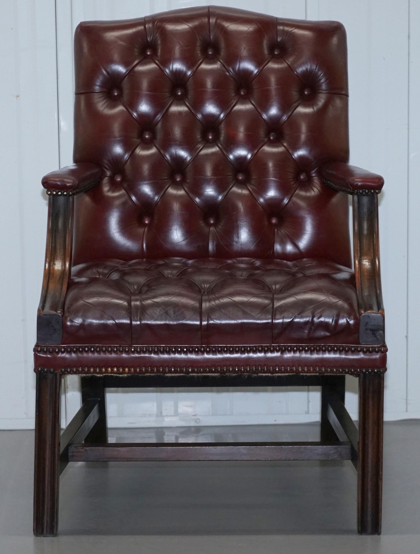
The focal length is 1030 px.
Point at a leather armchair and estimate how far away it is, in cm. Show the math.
Location: (208, 239)
Edge pixels: (204, 456), (212, 6)
Size in the image = sqrt((212 - 204)^2 + (456 - 6)^2) = 450 px
Actual size: about 95.6 cm
Distance = focal length * actual size / size in the image = 1030 * 95.6 / 450 = 218.8 cm
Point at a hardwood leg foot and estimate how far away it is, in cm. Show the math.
Location: (46, 455)
Edge pixels: (45, 536), (49, 373)
Size in the image = sqrt((49 - 45)^2 + (536 - 373)^2) = 163 px
Actual size: about 29.2 cm
Distance = focal length * actual size / size in the image = 1030 * 29.2 / 163 = 184.5 cm
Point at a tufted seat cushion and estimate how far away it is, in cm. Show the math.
Location: (209, 302)
Edge pixels: (65, 302), (355, 302)
Size in the image = 355 - 65 = 290 px
Actual size: about 51.5 cm
Distance = focal length * actual size / size in the image = 1030 * 51.5 / 290 = 182.9 cm
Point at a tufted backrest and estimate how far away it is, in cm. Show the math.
Location: (210, 137)
Edge pixels: (75, 132), (346, 141)
Size in the image = sqrt((346 - 75)^2 + (141 - 132)^2) = 271 px
Actual size: about 58.7 cm
Distance = focal length * actual size / size in the image = 1030 * 58.7 / 271 = 223.1 cm
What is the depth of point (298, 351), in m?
1.822
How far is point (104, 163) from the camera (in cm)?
221.4
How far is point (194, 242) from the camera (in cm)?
220.9
